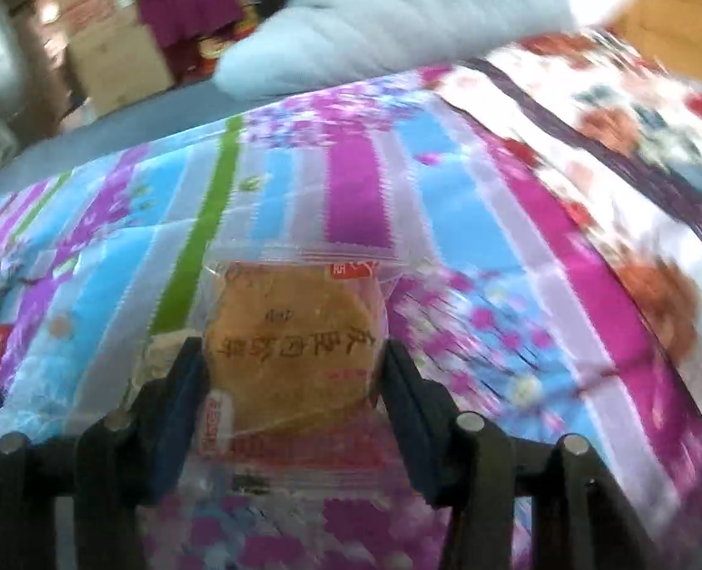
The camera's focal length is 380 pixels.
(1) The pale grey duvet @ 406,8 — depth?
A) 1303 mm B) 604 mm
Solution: B)
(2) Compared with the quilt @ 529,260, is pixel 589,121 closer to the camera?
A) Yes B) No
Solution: B)
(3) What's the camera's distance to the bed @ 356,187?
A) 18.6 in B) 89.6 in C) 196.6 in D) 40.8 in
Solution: A)
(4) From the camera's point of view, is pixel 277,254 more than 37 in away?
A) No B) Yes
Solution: A)
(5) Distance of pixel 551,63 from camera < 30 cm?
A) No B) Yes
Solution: A)
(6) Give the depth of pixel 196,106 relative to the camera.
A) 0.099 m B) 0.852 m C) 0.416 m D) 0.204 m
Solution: B)
